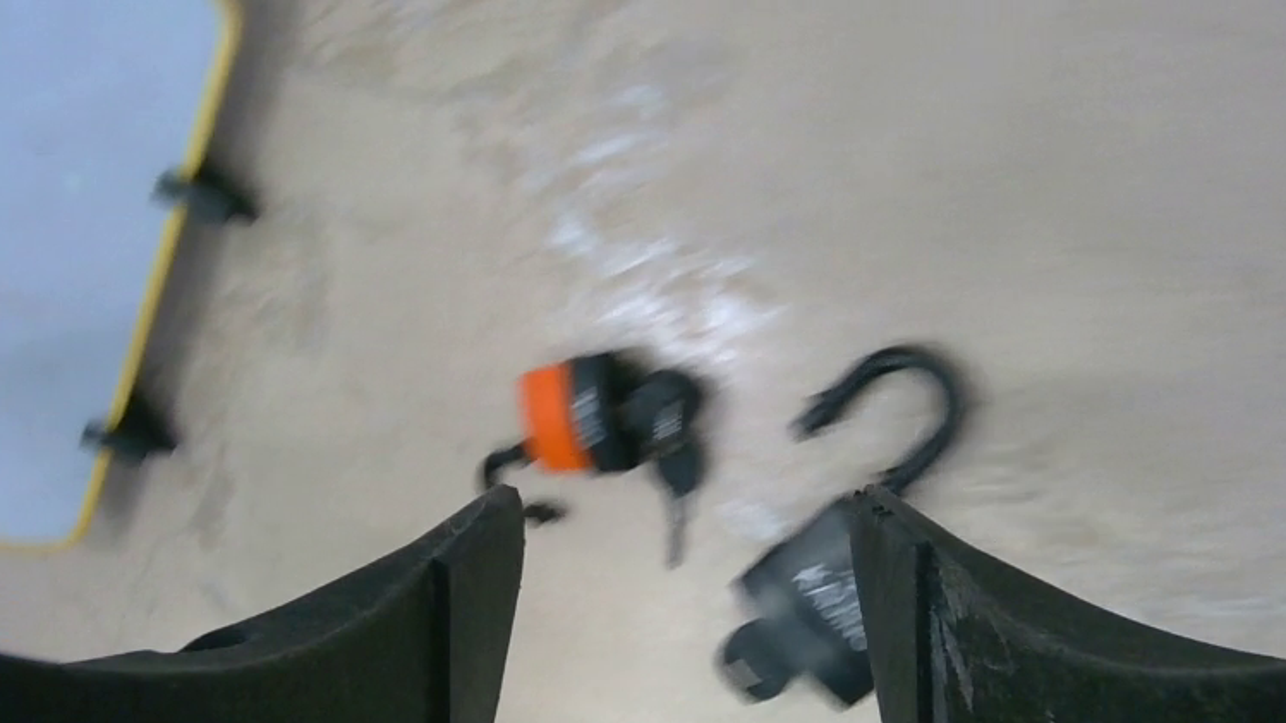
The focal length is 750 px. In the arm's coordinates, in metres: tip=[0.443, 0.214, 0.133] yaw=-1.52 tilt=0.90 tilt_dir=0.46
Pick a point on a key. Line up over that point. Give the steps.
Key: pixel (679, 464)
Where the gripper would land: (848, 438)
Gap right in the image ≈ -0.061 m
Gap up in the image ≈ -0.012 m
Image right, in the arm's axes = (cos(yaw), sin(yaw)) = (cos(-1.52), sin(-1.52)) = (0.051, -0.999)
Image up, in the arm's axes = (-sin(yaw), cos(yaw)) = (0.999, 0.051)
Move = gap right · image right + gap up · image up = -0.061 · (0.051, -0.999) + (-0.012) · (0.999, 0.051) = (-0.015, 0.060) m
Goal = tip + move = (0.443, 0.214) + (-0.015, 0.060) = (0.428, 0.274) m
Distance to move = √((-0.015)² + 0.060²) = 0.062 m
Already lined up (within 0.02 m)? 0.062 ≥ 0.02, so no
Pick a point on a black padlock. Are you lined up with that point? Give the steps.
Black padlock: pixel (800, 639)
Where the gripper would land: (848, 438)
Gap right in the image ≈ -0.007 m
Gap up in the image ≈ -0.064 m
Image right, in the arm's axes = (cos(yaw), sin(yaw)) = (cos(-1.52), sin(-1.52)) = (0.051, -0.999)
Image up, in the arm's axes = (-sin(yaw), cos(yaw)) = (0.999, 0.051)
Move = gap right · image right + gap up · image up = -0.007 · (0.051, -0.999) + (-0.064) · (0.999, 0.051) = (-0.064, 0.004) m
Goal = tip + move = (0.443, 0.214) + (-0.064, 0.004) = (0.379, 0.218) m
Distance to move = √((-0.064)² + 0.004²) = 0.064 m
Lined up (within 0.02 m)? 0.064 ≥ 0.02, so no
